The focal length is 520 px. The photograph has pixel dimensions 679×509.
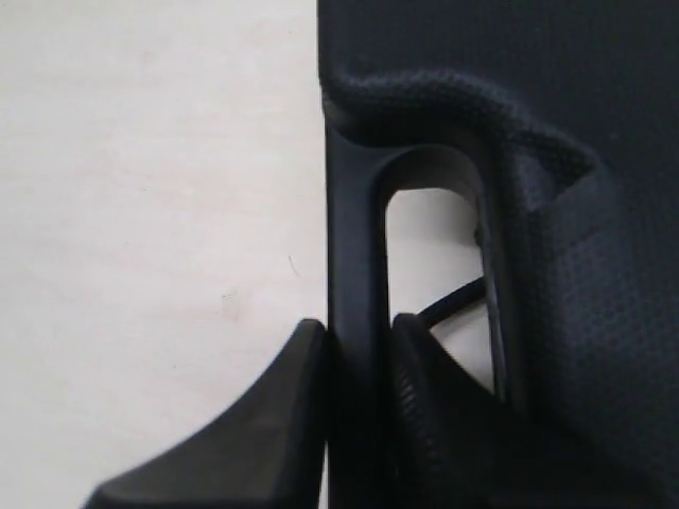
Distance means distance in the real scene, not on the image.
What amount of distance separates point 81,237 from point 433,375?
27.6cm

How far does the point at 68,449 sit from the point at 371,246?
0.760 feet

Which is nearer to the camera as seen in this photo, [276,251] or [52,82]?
[276,251]

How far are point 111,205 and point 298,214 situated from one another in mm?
127

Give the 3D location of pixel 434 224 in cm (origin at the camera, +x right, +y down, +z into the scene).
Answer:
(3.9, -0.4, 21.3)

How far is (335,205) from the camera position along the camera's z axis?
0.396 feet

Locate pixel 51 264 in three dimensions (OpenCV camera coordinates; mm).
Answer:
(-169, 18, 311)

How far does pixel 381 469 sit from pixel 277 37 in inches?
9.43

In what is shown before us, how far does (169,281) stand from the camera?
0.266 meters

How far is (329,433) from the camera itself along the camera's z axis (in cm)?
10.6

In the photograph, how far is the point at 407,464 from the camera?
9.1 centimetres

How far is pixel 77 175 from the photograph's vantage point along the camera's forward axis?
0.324 meters

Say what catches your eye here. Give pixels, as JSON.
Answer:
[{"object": "thin black braided cord", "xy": [455, 303]}]

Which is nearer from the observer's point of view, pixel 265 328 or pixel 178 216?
pixel 265 328

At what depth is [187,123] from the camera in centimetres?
29.5

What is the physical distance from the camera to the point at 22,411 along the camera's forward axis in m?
0.287

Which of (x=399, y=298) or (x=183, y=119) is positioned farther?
(x=183, y=119)

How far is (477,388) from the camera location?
0.083 meters
